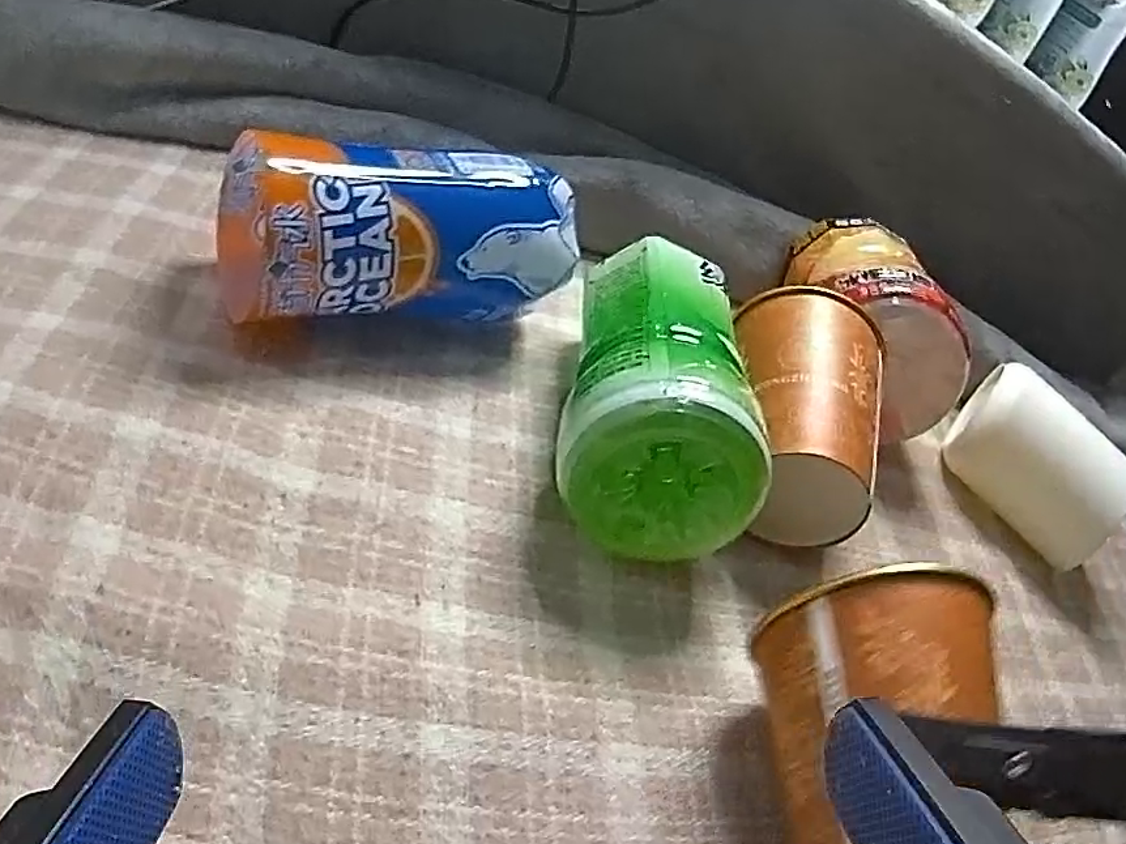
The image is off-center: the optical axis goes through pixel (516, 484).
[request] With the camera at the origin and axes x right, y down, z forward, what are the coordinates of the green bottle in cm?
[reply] [4.4, -1.1, 22.4]
